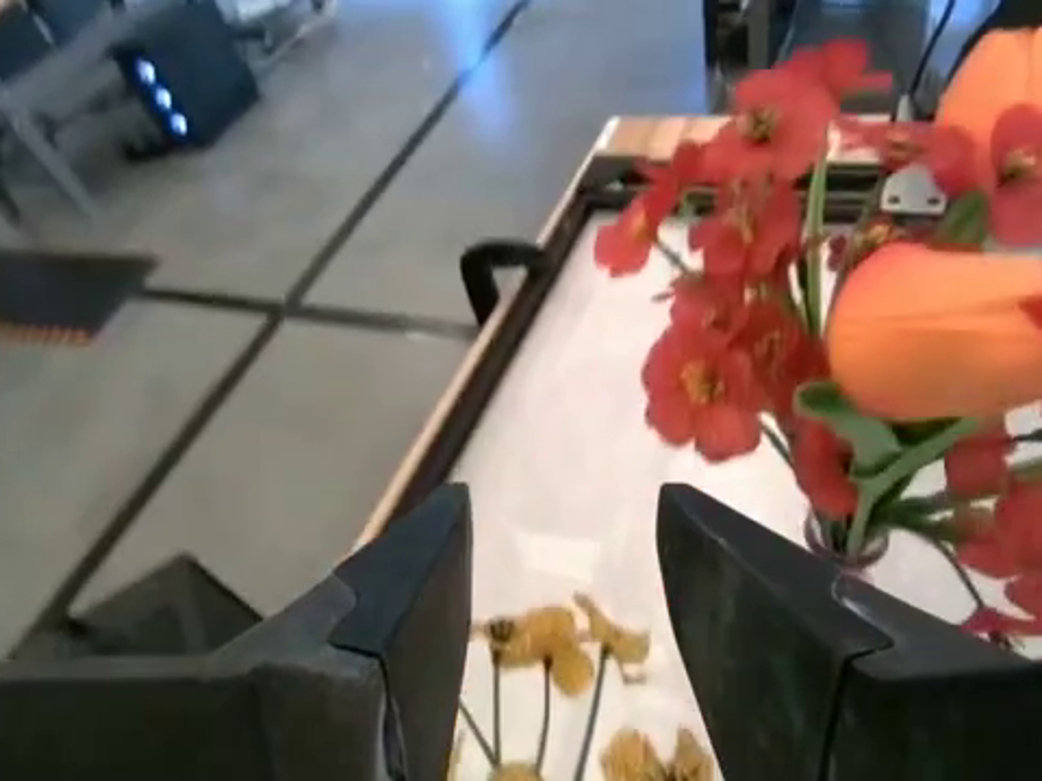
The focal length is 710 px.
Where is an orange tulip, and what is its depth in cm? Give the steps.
Location: (958, 326)
Edge pixels: (960, 252), (960, 415)
Span in the image = 415 - 252 = 163 px
Actual span ≈ 3.3 cm
Distance = focal length × actual span / span in the image = 710 × 3.3 / 163 = 14.4 cm
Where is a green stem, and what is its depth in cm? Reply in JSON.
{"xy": [595, 697], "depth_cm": 43.1}
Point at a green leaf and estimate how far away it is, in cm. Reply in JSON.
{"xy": [962, 226], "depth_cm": 18.8}
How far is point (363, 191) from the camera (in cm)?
247.7
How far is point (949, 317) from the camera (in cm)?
13.2
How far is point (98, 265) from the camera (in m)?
2.580
